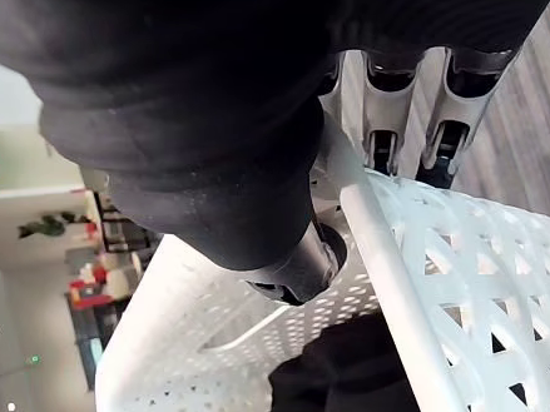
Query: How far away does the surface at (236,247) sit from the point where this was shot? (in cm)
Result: About 7.9 cm from the camera.
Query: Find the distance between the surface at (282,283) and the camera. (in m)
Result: 0.103 m or so.
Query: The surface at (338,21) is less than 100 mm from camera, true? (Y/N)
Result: Y
